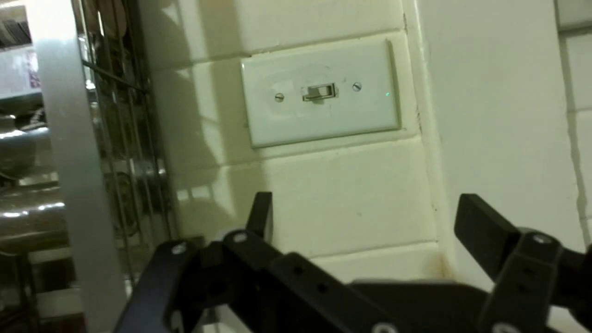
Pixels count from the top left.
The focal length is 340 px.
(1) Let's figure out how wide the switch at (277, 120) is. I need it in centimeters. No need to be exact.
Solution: Something like 7 cm.
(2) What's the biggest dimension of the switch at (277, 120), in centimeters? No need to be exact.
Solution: Around 12 cm long.
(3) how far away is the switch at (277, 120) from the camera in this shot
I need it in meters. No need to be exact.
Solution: Close to 0.26 m.
